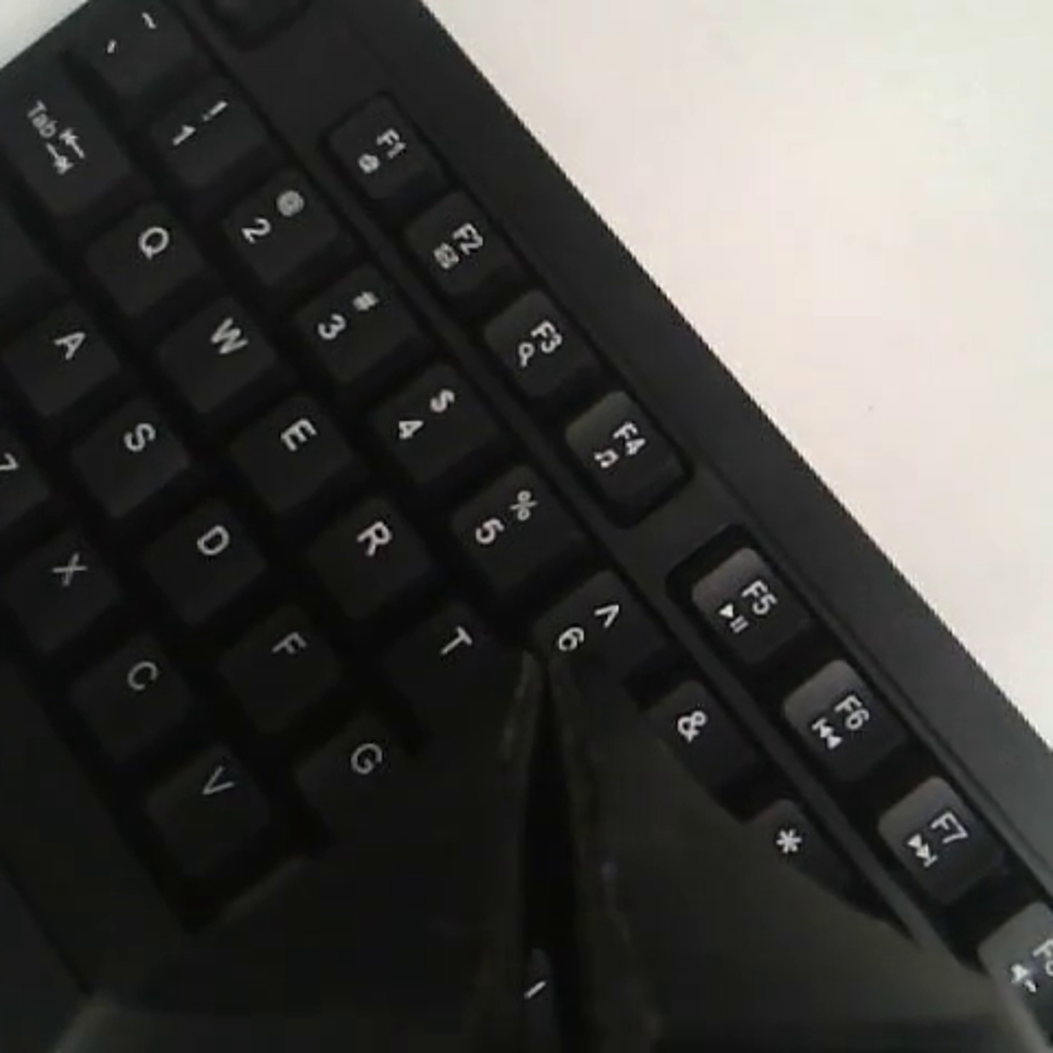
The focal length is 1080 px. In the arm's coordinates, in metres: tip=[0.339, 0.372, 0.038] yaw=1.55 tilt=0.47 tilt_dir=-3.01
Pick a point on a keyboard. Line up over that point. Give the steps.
Keyboard: at (259, 404)
Where the gripper would land: (552, 749)
Gap right in the picture ≈ -0.044 m
Gap up in the picture ≈ 0.048 m
Picture right, in the arm's axes = (cos(yaw), sin(yaw)) = (cos(1.55), sin(1.55)) = (0.021, 1.000)
Picture up, in the arm's axes = (-sin(yaw), cos(yaw)) = (-1.000, 0.021)
Move = gap right * picture right + gap up * picture up = -0.044 * (0.021, 1.000) + 0.048 * (-1.000, 0.021) = (-0.049, -0.043) m
New position = tip + move = (0.339, 0.372) + (-0.049, -0.043) = (0.290, 0.329) m
Distance to move = sqrt((-0.049)^2 + (-0.043)^2) = 0.065 m
Already lined up (within 0.02 m)? 0.065 >= 0.02, so no
